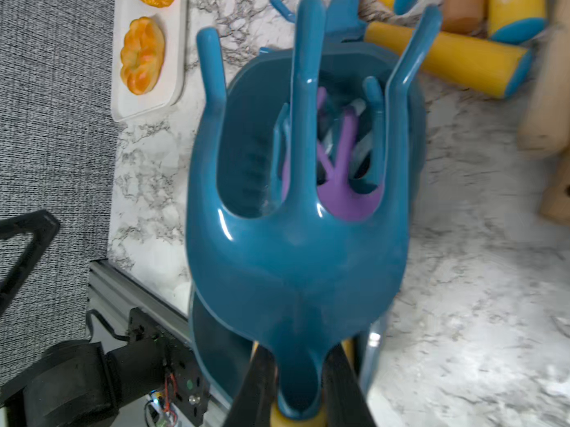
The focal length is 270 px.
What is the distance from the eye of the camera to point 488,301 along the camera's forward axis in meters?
0.17

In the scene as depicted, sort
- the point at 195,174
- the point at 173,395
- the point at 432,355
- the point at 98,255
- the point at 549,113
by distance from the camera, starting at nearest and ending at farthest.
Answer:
the point at 195,174
the point at 549,113
the point at 432,355
the point at 173,395
the point at 98,255

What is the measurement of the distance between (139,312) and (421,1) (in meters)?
0.50

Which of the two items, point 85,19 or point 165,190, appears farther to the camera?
point 85,19

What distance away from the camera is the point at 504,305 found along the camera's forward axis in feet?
0.54

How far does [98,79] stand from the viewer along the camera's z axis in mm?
576

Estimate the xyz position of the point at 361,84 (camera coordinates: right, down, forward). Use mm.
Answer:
(52, -82, 181)

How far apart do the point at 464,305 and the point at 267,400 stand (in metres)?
0.16

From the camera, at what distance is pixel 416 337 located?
0.20 meters

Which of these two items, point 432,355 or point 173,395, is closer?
point 432,355

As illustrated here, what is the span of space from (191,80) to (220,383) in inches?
13.60

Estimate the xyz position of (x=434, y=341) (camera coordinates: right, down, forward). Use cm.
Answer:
(10.3, 8.1, 18.7)

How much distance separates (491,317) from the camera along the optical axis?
168mm

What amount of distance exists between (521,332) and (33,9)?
2.580 ft

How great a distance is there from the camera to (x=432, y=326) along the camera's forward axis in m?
0.19

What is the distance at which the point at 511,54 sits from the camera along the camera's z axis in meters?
0.14

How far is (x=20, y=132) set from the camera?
501 mm

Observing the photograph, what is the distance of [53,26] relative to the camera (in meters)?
0.52

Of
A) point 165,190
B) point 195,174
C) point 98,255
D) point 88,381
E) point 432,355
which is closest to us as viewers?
point 195,174

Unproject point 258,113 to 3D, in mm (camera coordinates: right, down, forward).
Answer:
(-21, -78, 228)

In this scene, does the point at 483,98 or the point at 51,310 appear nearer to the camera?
the point at 483,98

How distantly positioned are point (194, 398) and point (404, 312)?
0.27 meters

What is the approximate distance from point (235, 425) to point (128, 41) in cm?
53.2
